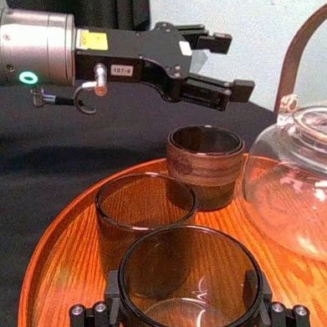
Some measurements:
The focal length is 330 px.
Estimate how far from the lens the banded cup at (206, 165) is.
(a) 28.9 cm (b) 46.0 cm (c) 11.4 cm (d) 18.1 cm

(a) 28.9 cm

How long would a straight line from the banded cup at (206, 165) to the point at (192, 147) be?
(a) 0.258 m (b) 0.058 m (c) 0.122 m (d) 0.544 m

(b) 0.058 m

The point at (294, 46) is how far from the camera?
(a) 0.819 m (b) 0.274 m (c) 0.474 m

(b) 0.274 m

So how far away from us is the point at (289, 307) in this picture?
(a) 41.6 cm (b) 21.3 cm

(b) 21.3 cm

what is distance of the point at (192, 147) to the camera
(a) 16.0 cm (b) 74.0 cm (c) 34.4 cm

(c) 34.4 cm

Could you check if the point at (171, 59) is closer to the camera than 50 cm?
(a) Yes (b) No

(a) Yes

